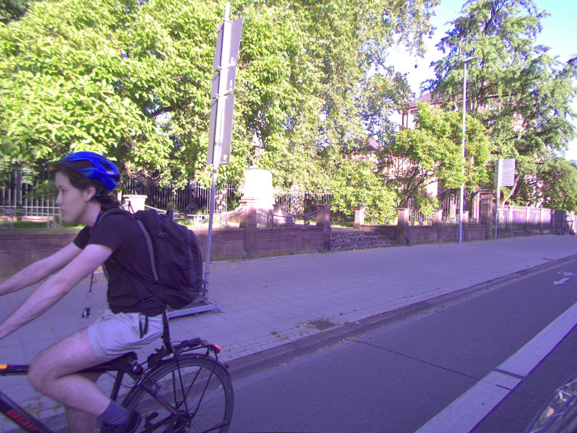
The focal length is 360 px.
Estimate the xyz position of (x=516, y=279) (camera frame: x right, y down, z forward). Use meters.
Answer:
(5.43, 1.44, 8.66)

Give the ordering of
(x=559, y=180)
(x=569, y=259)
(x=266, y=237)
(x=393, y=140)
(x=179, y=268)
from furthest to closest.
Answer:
1. (x=559, y=180)
2. (x=393, y=140)
3. (x=569, y=259)
4. (x=266, y=237)
5. (x=179, y=268)

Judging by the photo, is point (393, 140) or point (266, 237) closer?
point (266, 237)

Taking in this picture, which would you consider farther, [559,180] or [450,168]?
[559,180]

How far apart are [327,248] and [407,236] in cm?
481

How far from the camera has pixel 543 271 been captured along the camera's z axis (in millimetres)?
9977

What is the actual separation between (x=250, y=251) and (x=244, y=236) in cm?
43

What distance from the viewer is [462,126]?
695 inches

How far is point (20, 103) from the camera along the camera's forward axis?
497 cm

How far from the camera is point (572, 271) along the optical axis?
33.0ft

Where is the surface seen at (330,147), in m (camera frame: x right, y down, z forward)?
(4.48, -7.16, 38.37)

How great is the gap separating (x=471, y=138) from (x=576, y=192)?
2272cm

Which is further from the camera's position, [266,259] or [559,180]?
[559,180]

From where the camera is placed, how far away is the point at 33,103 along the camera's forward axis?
16.7 feet

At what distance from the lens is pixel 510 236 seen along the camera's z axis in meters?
22.1

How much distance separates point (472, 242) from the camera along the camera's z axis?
17146 millimetres

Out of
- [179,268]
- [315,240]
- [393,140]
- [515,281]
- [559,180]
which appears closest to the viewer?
[179,268]

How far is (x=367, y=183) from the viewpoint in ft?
62.1

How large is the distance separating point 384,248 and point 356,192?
21.6ft

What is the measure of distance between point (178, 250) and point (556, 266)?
11391 millimetres

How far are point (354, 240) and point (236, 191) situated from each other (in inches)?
487

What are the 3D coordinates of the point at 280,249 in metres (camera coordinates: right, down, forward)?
(-0.24, 0.89, 10.18)

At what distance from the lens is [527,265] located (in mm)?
10444
